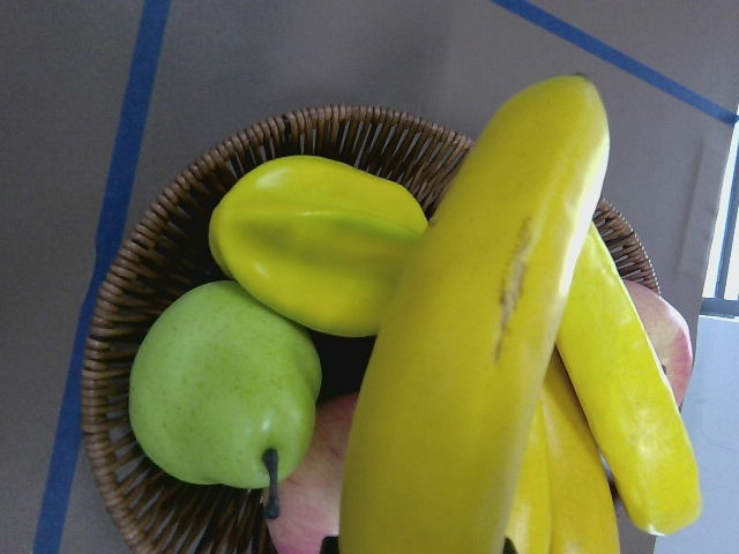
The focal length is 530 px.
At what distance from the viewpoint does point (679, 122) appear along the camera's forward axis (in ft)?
1.281

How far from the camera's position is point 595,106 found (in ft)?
0.482

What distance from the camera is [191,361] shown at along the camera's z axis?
0.634 feet

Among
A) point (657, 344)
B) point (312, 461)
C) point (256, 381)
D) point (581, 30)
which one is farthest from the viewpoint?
point (581, 30)

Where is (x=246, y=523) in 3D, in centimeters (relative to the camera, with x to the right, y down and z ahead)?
(-5.9, 11.9, 25.4)

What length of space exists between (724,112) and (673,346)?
0.244 meters

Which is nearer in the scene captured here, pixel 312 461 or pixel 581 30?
pixel 312 461

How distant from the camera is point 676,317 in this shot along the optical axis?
0.278 meters

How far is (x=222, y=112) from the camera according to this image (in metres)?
0.254

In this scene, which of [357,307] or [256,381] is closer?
[256,381]

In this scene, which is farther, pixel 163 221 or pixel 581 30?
pixel 581 30

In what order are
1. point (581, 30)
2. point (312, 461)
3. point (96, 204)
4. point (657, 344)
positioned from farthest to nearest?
point (581, 30) → point (657, 344) → point (96, 204) → point (312, 461)

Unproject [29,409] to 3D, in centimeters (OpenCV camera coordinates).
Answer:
(-14.7, 5.8, 22.9)

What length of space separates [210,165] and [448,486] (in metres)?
0.158

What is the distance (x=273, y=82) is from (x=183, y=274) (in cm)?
10.7

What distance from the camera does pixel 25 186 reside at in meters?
0.223

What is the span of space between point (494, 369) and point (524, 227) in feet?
0.112

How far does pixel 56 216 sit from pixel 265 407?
12.9 cm

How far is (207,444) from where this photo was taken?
18.8cm

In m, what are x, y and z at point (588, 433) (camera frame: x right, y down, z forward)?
(0.096, 0.070, 0.235)

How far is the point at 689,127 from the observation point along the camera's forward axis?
395 mm

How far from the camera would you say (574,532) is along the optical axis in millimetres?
222

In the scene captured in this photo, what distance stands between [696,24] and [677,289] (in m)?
0.196
